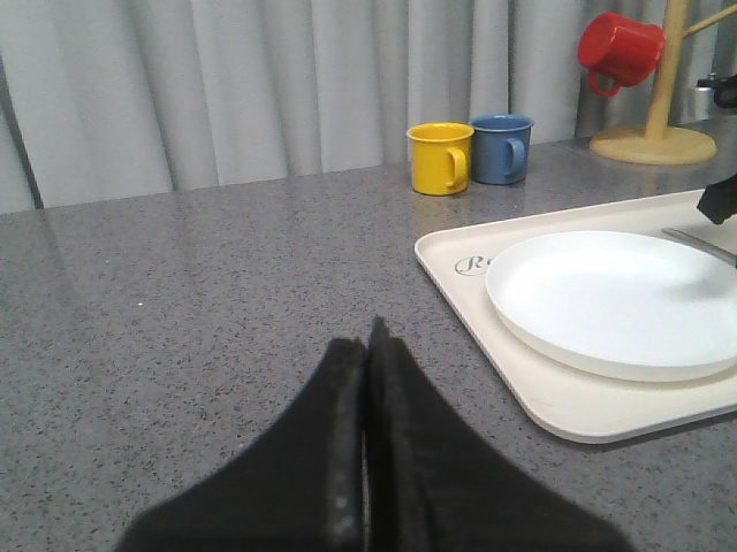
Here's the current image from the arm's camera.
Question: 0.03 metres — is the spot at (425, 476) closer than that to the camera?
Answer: no

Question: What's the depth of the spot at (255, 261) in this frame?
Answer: The camera is 0.537 metres from the spot at (255, 261).

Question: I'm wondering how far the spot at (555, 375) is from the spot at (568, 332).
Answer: I get 0.048 metres.

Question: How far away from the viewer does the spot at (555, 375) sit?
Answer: The spot at (555, 375) sits about 0.359 metres away.

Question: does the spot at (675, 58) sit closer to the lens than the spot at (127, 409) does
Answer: no

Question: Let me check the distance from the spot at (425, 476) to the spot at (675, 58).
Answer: About 0.776 metres, straight-line.

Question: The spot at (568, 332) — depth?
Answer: That's 0.397 metres.

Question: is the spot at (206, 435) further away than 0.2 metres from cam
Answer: yes

